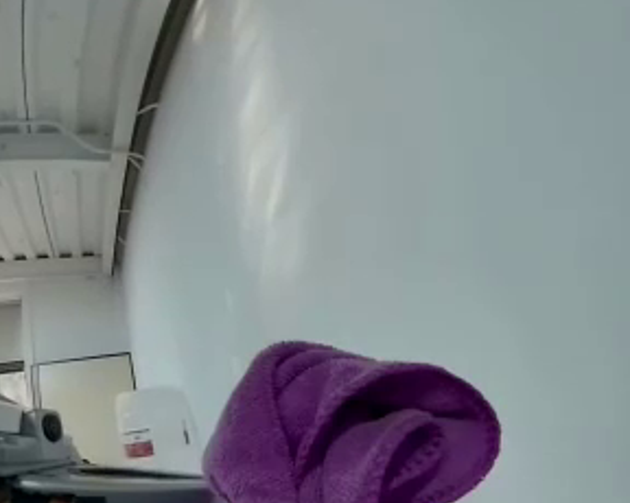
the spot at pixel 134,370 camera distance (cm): 301.8
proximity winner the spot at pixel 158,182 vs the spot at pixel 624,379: spot at pixel 624,379
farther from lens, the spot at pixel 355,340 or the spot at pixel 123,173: spot at pixel 123,173
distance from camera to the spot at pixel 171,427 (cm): 113.0
